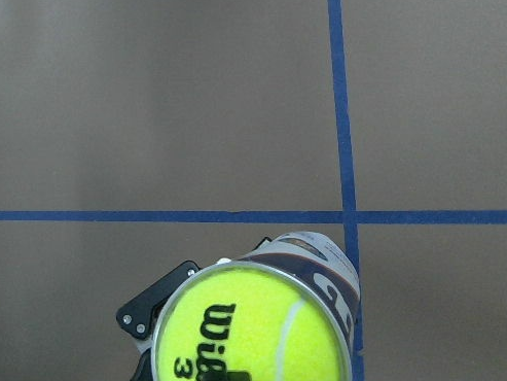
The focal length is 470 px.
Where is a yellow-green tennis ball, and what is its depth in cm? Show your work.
Pixel: (238, 319)
Opposite edges: (158, 326), (333, 326)
Span in the image = 333 − 158 = 175 px
Physical span ≈ 5.4 cm
Depth = focal length × physical span / span in the image = 470 × 5.4 / 175 = 14.5 cm
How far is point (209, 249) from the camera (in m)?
0.414
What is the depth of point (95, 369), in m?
0.447
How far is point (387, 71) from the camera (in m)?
0.370
